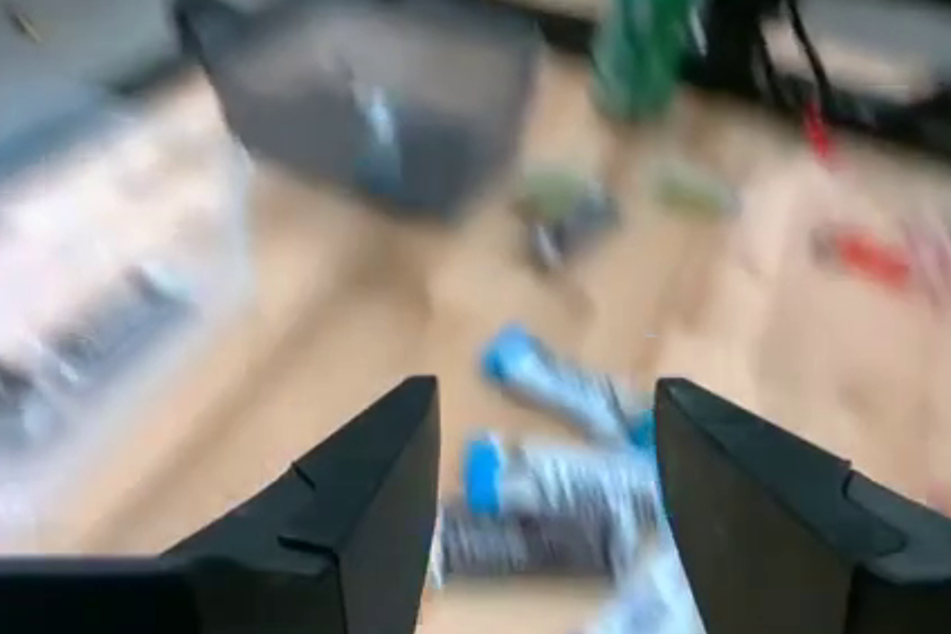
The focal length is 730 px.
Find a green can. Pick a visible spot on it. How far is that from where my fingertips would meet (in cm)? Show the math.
Where the fingertips would meet: at (550, 408), depth ≈ 11.0 cm
Green can: at (648, 28), depth ≈ 50.6 cm
Ahead = object depth − fingertip depth = 50.6 − 11.0 = 39.6 cm
Right of the fingertips ≈ 10.5 cm
Down from the fingertips ≈ -19.5 cm
Total distance = √(ahead² + right² + down²) = √(39.6² + 10.5² + (-19.5)²) = 45.4 cm
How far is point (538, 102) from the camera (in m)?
0.577
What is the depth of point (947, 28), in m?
0.791
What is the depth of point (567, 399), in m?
0.344
